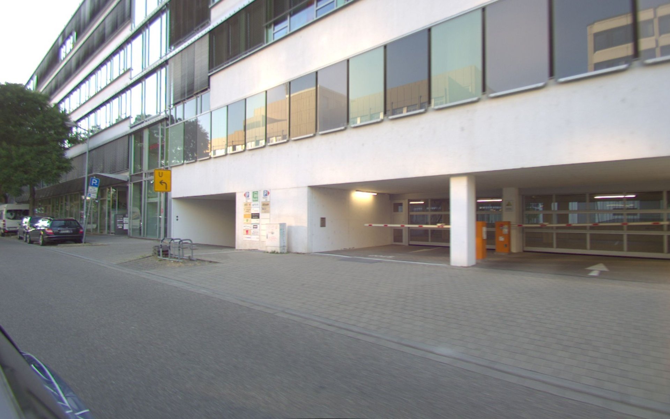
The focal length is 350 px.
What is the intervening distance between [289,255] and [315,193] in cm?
242

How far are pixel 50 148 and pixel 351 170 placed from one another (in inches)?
904

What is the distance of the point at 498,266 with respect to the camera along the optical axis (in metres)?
8.67

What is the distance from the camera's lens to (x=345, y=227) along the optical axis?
13.8 meters

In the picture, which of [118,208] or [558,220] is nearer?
[558,220]

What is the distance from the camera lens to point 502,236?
11.9 meters

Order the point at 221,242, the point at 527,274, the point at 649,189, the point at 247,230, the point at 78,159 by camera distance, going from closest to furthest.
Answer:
the point at 527,274 → the point at 649,189 → the point at 247,230 → the point at 221,242 → the point at 78,159

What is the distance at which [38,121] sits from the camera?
74.8 ft

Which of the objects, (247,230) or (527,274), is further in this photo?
(247,230)

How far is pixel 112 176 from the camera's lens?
22378mm

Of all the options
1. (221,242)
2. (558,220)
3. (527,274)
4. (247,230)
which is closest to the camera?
(527,274)

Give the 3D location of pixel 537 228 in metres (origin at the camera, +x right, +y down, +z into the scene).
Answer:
(7.42, 0.69, 12.46)

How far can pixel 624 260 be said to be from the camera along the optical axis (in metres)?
9.80

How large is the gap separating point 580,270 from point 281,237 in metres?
8.63

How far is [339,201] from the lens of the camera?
13.6 m

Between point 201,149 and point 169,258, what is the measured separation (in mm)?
7106

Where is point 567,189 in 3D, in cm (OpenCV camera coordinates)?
(805, -64, 1179)

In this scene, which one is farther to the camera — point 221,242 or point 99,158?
point 99,158

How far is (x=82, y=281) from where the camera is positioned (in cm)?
772

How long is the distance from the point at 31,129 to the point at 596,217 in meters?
31.2

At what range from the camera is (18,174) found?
22.1m

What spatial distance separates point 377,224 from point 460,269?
24.0 feet

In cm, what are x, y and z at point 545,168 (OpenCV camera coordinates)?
(514, -92, 831)
